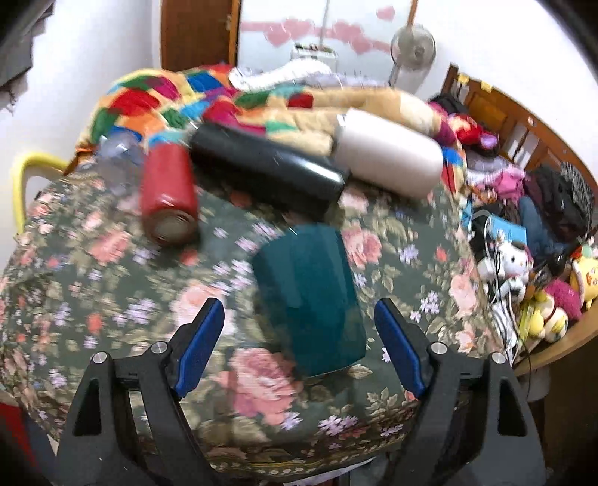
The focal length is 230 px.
Find out if the spot at (x=301, y=351) is farther than 0.3 metres from the camera
Answer yes or no. -> no
I'm trying to tell which is farther from the camera, the floral cloth at pixel (x=112, y=299) or the dark teal cup at pixel (x=310, y=299). -> the floral cloth
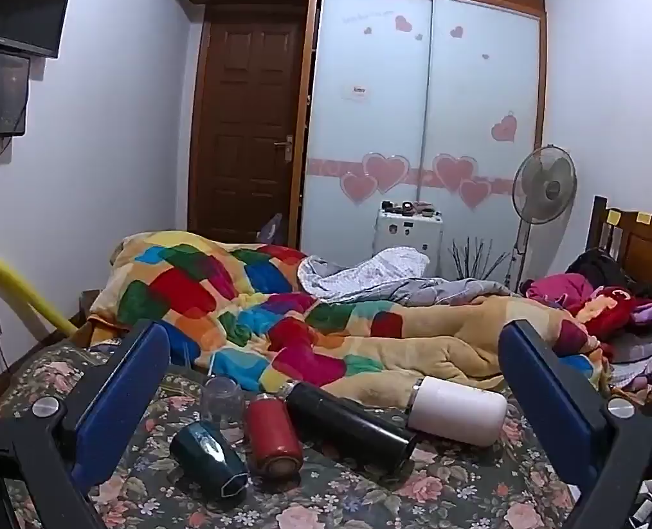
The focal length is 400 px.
Find out if the multicoloured quilt at pixel (x=269, y=305) is farther than 0.47 metres from the camera
Answer yes or no. -> yes
I'm trying to tell which is farther from the camera, the standing fan at pixel (x=546, y=183) or the white flask at pixel (x=457, y=409). -> the standing fan
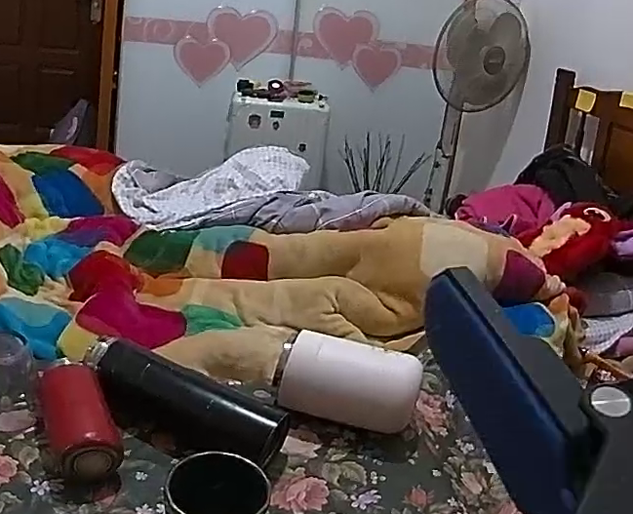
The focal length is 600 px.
Find out if the dark green cup at pixel (x=217, y=509) is farther than 0.2 metres from the camera
Answer yes or no. -> yes
I'm trying to tell which is farther from the camera, the black flask at pixel (x=192, y=394) or the colourful patchwork blanket at pixel (x=98, y=246). -> the colourful patchwork blanket
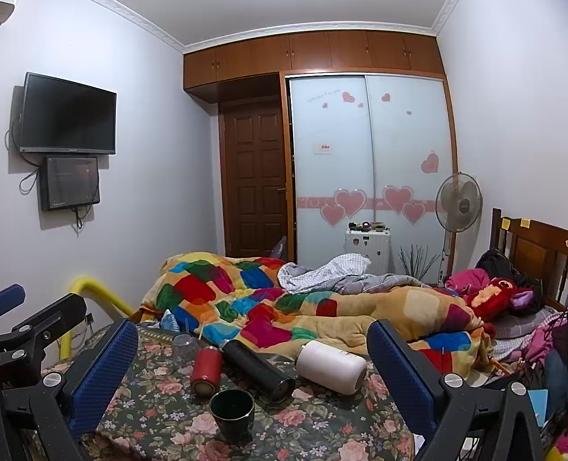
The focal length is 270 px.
Find out if the spot at (x=459, y=115) is farther than 4 metres from the camera
Answer yes or no. -> no
I'm trying to tell which is farther from the camera, the spot at (x=152, y=435) or the black flask at pixel (x=258, y=370). -> the black flask at pixel (x=258, y=370)
